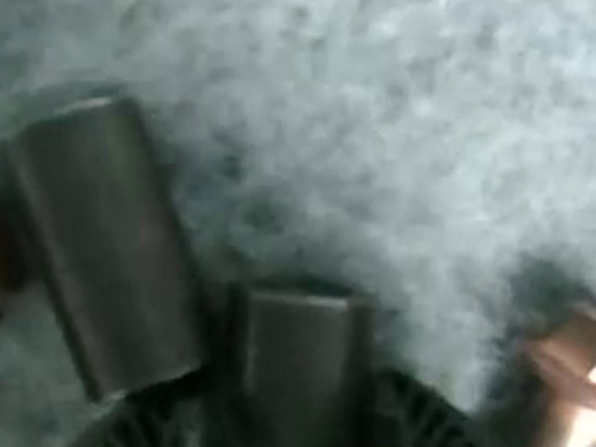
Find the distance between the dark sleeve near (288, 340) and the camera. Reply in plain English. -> The dark sleeve near (288, 340) appears at a camera distance of 10.3 cm.
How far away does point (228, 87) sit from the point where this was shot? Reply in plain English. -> From the lens, point (228, 87) is about 11.8 cm away.
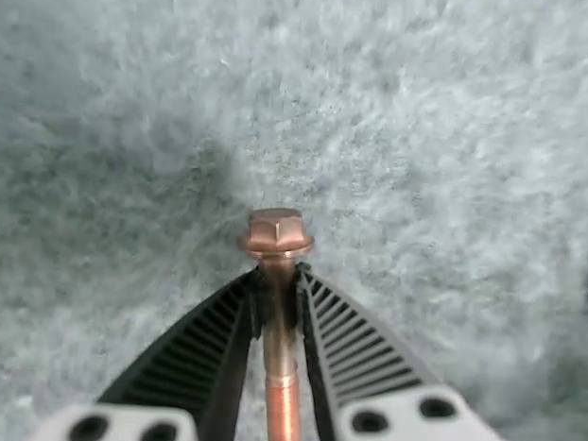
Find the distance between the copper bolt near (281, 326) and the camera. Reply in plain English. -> The copper bolt near (281, 326) appears at a camera distance of 11.5 cm.
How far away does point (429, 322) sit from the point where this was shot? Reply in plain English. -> From the lens, point (429, 322) is about 15.5 cm away.
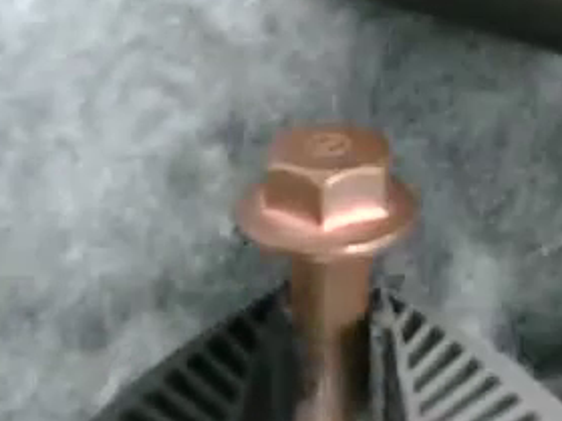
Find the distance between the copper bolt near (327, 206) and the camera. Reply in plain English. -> The copper bolt near (327, 206) appears at a camera distance of 10.2 cm.
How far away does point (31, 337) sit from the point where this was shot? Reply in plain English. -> From the lens, point (31, 337) is about 14.1 cm away.
